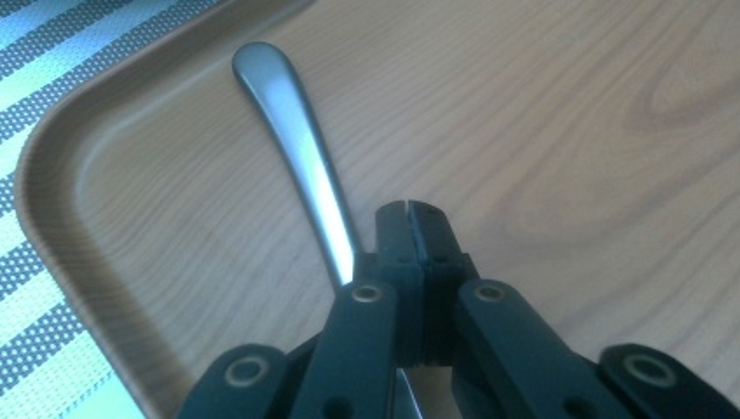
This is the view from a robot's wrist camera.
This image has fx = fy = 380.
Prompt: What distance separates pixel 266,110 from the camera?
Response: 12.2 cm.

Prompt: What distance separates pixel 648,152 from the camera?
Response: 12.8 cm.

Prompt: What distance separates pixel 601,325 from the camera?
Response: 11.1 cm.

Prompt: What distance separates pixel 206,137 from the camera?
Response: 12.3 cm.

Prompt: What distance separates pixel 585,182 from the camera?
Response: 12.3 cm.

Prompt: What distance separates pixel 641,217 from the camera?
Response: 12.1 cm.

